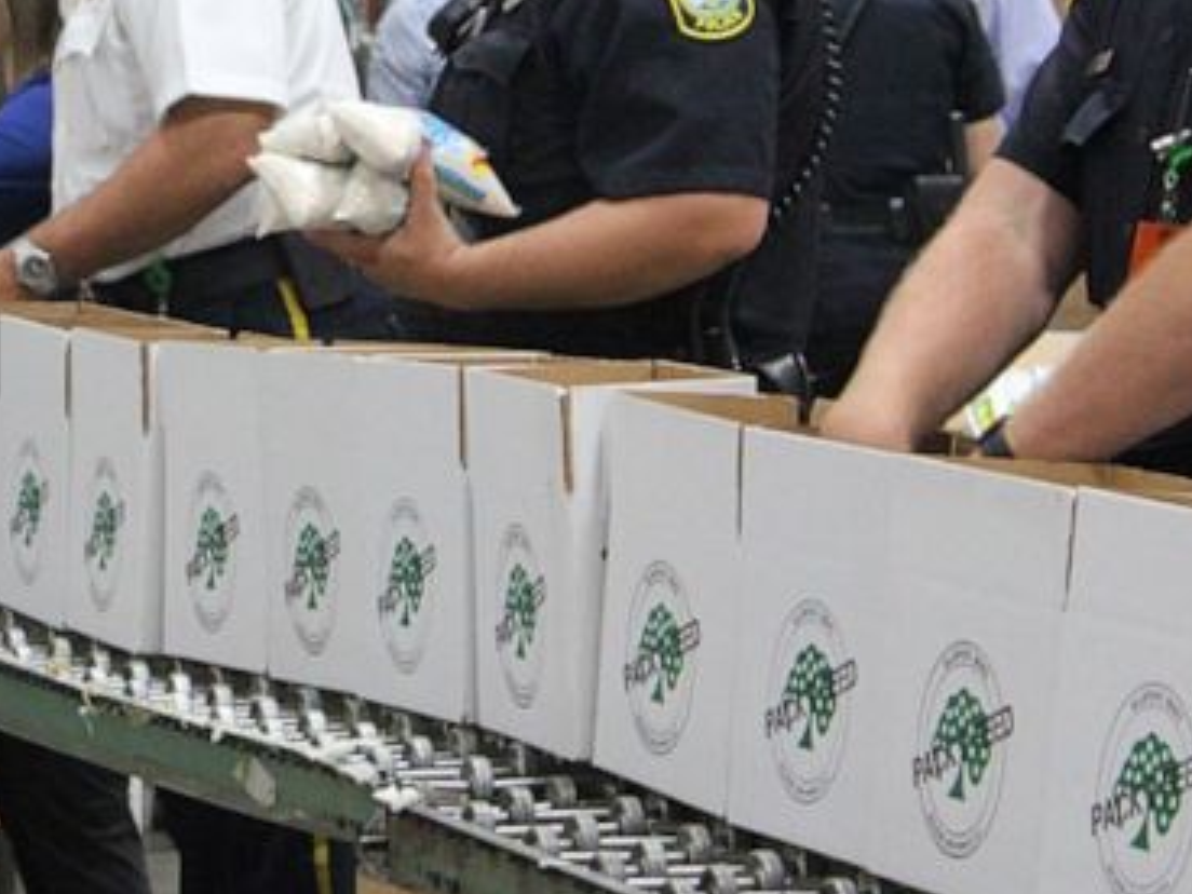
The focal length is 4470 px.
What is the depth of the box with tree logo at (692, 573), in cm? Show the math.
Opposite edges: (695, 385), (652, 791)
Actual size ≈ 32.2 cm
Size in the image = sqrt((695 - 652)^2 + (791 - 385)^2) = 408 px
Depth = focal length * actual size / size in the image = 4470 * 32.2 / 408 = 352.8 cm
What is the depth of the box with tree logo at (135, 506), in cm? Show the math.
Opposite edges: (143, 320), (95, 641)
Actual size ≈ 32.5 cm
Size in the image = sqrt((143 - 95)^2 + (641 - 320)^2) = 325 px
Depth = focal length * actual size / size in the image = 4470 * 32.5 / 325 = 447.0 cm
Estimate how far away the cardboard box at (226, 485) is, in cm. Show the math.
Opposite edges: (218, 338), (226, 670)
Actual size ≈ 31.8 cm
Size in the image = sqrt((226 - 218)^2 + (670 - 338)^2) = 332 px
Depth = focal length * actual size / size in the image = 4470 * 31.8 / 332 = 428.2 cm
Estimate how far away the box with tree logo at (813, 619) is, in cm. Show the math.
Opposite edges: (822, 440), (800, 848)
Actual size ≈ 30.2 cm
Size in the image = sqrt((822 - 800)^2 + (848 - 440)^2) = 409 px
Depth = focal length * actual size / size in the image = 4470 * 30.2 / 409 = 330.1 cm
